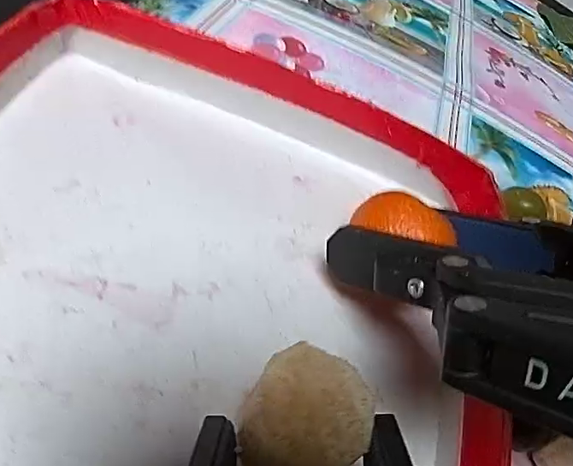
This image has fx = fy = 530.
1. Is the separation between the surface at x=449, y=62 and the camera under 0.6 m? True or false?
True
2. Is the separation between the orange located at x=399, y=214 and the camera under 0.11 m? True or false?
False
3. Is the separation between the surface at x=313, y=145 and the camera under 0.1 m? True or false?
False
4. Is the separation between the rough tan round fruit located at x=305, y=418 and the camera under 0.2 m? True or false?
True
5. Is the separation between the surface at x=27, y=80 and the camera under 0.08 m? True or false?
False
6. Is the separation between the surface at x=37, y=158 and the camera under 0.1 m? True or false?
False
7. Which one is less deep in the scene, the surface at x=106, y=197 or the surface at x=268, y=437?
surface at x=268, y=437
